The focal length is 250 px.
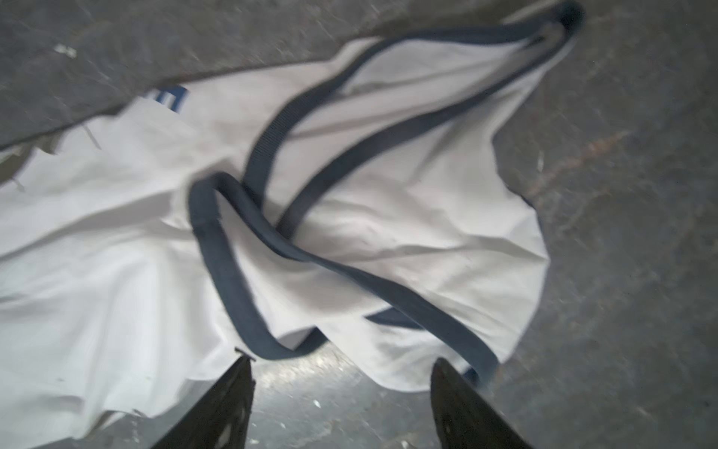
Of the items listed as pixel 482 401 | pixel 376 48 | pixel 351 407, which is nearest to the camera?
pixel 482 401

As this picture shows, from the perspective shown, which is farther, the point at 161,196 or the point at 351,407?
the point at 351,407

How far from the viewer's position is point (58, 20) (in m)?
0.175

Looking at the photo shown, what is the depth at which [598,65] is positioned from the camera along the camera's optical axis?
0.185 metres

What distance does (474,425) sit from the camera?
2.48 inches

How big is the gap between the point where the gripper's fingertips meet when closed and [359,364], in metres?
0.101

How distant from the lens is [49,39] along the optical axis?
0.176 meters

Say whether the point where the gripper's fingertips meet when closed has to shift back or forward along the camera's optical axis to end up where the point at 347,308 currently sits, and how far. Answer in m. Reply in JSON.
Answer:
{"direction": "forward", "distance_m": 0.077}

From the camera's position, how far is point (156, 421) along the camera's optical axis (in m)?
0.200

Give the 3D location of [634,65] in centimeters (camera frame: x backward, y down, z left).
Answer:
(-18.6, -11.0, -21.5)

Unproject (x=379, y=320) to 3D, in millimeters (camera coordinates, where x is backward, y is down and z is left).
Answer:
(-180, 64, -25)

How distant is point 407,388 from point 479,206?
13.7 cm

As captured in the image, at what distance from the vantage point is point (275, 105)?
0.596 ft

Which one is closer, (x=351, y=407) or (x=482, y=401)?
(x=482, y=401)

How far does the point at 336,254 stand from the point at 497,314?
122 mm

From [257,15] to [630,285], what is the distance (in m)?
0.343

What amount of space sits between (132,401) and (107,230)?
0.396 feet

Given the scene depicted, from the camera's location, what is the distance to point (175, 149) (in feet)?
0.585

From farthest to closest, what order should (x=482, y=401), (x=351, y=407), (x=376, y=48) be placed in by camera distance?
(x=351, y=407), (x=376, y=48), (x=482, y=401)

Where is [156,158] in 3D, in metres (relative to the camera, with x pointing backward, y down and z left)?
(-0.178, -0.044, 0.132)

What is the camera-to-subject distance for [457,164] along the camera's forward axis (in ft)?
0.605

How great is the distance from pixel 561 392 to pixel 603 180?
0.531ft

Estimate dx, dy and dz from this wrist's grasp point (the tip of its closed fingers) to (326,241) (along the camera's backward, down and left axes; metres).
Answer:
(-0.093, -0.038, 0.012)

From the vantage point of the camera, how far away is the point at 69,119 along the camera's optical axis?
0.180 meters

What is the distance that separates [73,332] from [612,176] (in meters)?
0.412

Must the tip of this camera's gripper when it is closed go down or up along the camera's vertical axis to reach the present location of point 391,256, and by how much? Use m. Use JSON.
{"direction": "up", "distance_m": 0.028}

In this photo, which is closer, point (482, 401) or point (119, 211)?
point (482, 401)
